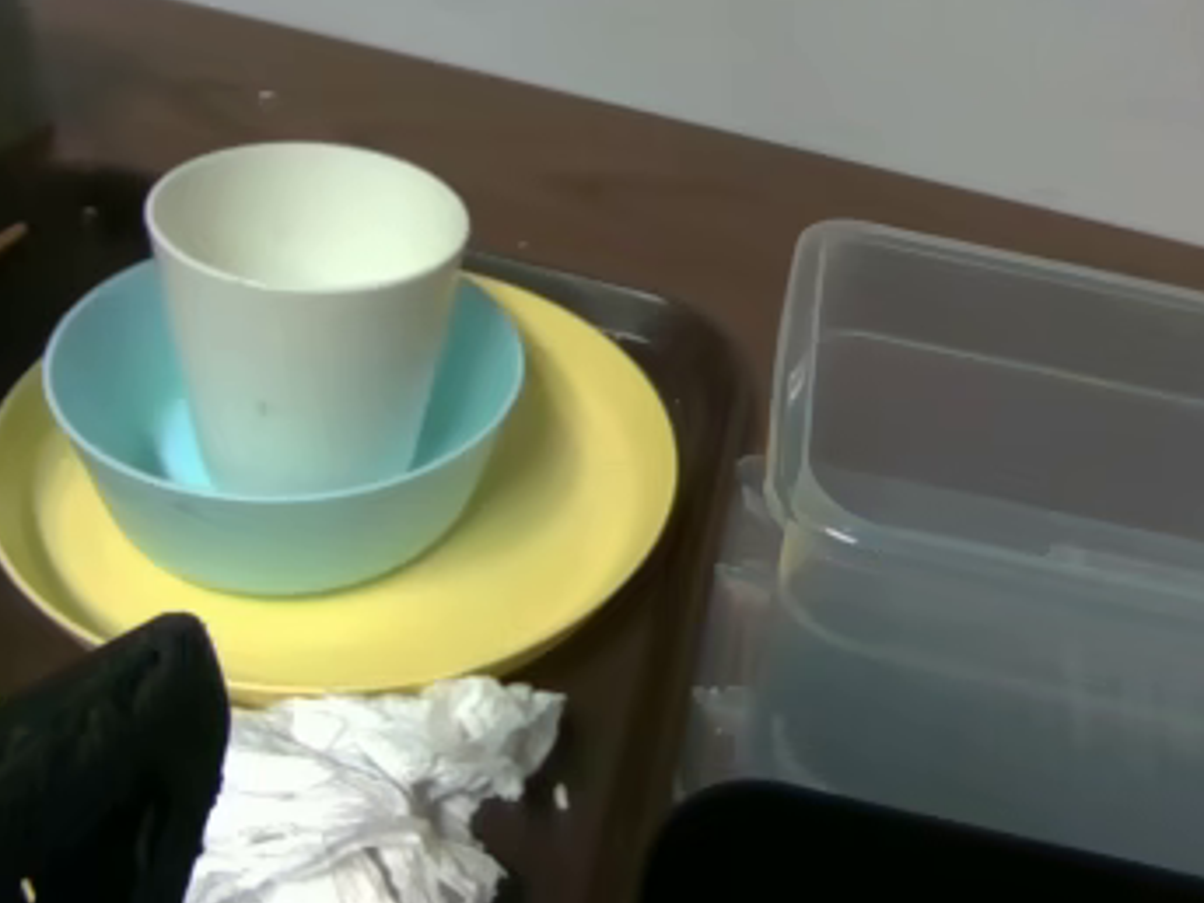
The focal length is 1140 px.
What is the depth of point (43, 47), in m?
0.537
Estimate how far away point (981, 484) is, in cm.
37.1
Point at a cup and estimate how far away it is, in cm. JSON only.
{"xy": [306, 232], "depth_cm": 30.5}
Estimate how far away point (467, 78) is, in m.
0.605
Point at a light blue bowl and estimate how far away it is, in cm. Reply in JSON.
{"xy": [246, 544], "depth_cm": 27.5}
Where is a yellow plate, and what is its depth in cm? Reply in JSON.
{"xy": [463, 614], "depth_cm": 29.0}
